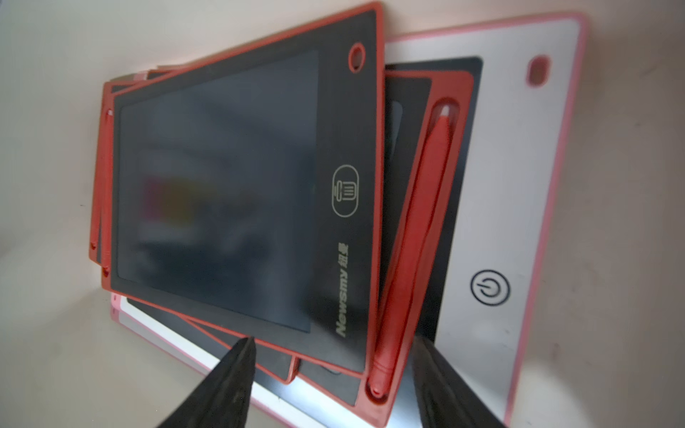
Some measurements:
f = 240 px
Comparing the point at (x=348, y=250) and the point at (x=450, y=377), the more distant object is the point at (x=348, y=250).
The camera sees the point at (x=521, y=322) at a depth of 8.4 cm.
The distance of the point at (x=450, y=377) from the point at (x=200, y=82) is about 17.3 cm.
The distance between the lens and the point at (x=127, y=229) is 17.3 cm.
The point at (x=200, y=82) lies at roughly 13.7 cm from the camera.
The depth of the point at (x=478, y=97) is 8.9 cm.
The estimated depth of the point at (x=498, y=50) from the camera is 8.6 cm.
